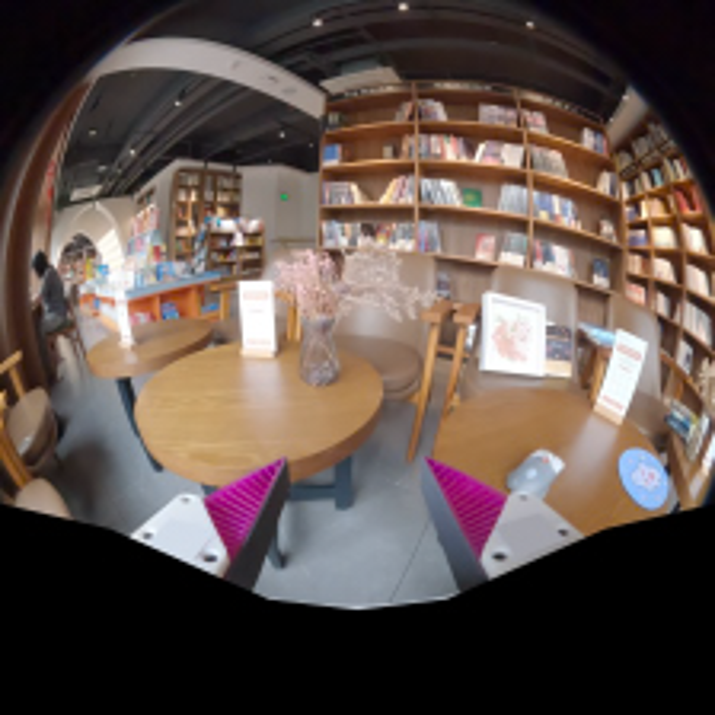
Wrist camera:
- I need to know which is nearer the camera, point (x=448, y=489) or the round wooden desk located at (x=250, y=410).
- point (x=448, y=489)
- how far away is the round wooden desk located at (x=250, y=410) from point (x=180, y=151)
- about 5.40 m
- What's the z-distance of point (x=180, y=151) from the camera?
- about 3.06 m
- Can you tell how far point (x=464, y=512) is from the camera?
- about 0.09 m
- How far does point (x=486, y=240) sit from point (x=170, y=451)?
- about 2.30 m
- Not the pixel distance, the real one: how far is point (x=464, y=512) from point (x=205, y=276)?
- about 3.09 m
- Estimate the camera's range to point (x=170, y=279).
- about 2.19 m
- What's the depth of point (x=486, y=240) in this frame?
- about 1.91 m
